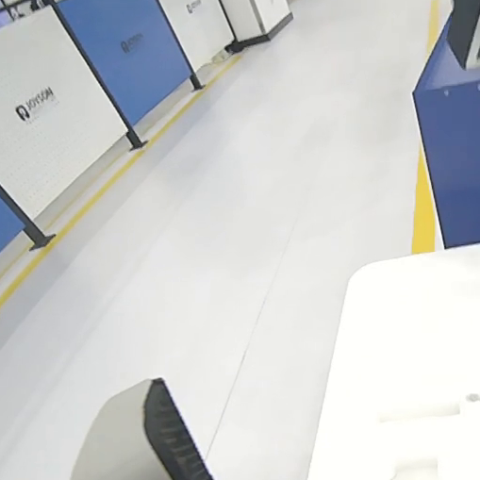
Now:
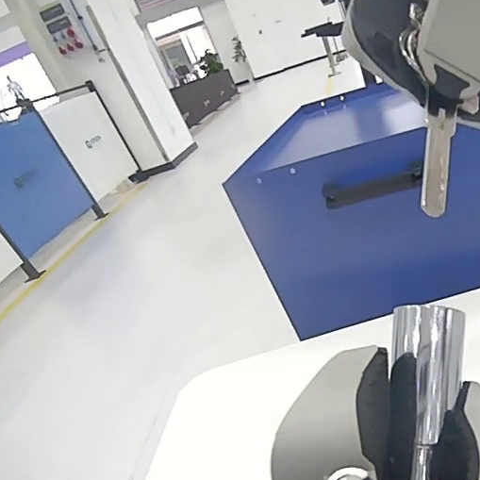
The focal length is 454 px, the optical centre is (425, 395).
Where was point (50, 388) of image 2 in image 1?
[164, 258]
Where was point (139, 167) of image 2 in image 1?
[235, 37]
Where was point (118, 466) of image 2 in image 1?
[233, 337]
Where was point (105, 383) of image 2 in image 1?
[216, 260]
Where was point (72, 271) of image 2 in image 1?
[175, 143]
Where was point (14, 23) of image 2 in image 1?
out of view
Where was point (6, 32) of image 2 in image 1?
out of view
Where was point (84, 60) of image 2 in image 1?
out of view
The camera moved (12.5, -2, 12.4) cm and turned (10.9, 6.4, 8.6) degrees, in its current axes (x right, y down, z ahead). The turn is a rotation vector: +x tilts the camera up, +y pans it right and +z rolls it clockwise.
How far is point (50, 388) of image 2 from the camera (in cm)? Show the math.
Same point in image 1: (164, 258)
Lens distortion: too large to triangulate
Depth by eye ≈ 206.4 cm
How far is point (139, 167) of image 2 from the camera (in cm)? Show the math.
Same point in image 1: (235, 37)
Lens distortion: too large to triangulate
Depth by eye ≈ 518.3 cm
